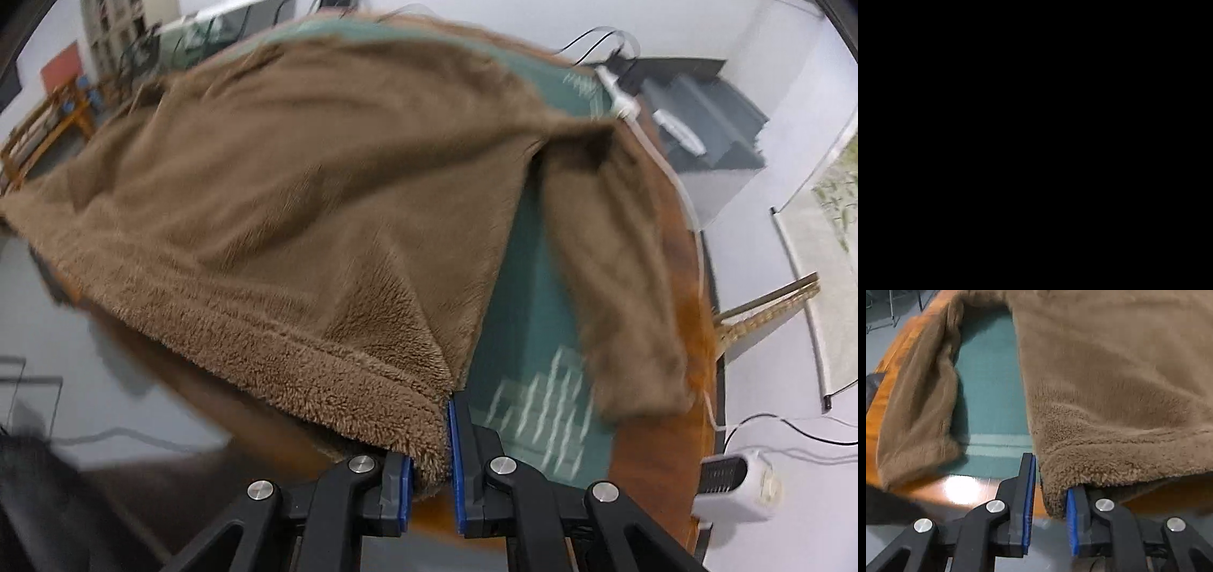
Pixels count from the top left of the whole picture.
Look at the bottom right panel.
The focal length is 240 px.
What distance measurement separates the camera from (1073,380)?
0.240 meters

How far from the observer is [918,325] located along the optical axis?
41.6cm

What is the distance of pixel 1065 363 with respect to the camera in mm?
252

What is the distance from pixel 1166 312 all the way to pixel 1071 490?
37.2 cm

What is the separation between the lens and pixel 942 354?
12.07 inches

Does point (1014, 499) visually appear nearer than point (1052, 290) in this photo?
Yes

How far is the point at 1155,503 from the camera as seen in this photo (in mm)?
204

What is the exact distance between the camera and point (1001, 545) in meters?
0.070

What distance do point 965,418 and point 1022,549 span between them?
227 millimetres

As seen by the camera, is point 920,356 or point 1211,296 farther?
point 1211,296

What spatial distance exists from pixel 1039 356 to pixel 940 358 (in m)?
0.150

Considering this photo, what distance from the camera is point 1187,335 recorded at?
293 mm

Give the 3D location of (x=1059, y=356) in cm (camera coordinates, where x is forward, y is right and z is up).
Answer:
(25.7, 2.2, 8.3)

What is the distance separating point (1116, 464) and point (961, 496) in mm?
181

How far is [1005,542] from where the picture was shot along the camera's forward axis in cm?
7.0

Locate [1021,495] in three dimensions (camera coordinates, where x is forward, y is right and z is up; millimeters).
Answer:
(88, -7, -25)

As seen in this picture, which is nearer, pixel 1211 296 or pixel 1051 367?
pixel 1051 367
